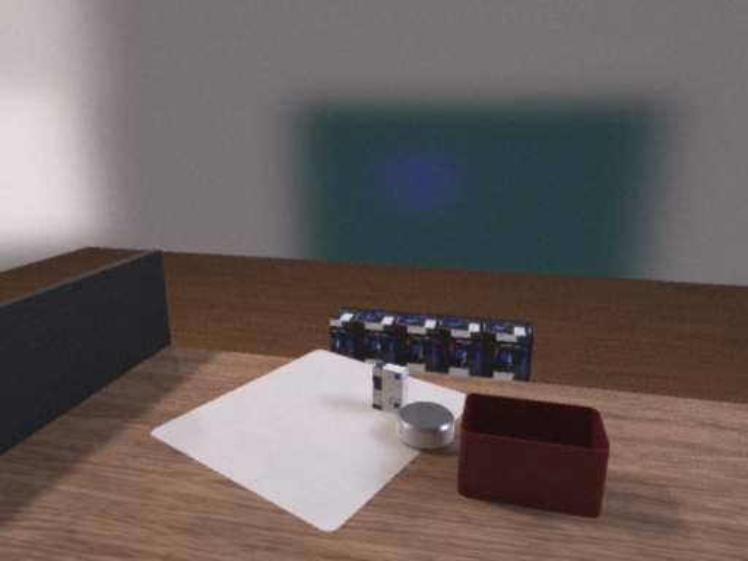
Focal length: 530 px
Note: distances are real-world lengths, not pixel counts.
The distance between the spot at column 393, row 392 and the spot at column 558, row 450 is 11.5 in.
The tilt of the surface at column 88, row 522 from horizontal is 0 degrees.
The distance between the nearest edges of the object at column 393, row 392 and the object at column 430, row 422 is 0.8 in.
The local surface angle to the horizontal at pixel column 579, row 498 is 90 degrees.
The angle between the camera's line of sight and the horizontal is 16 degrees.
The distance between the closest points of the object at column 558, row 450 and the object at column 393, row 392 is 5.0 in.
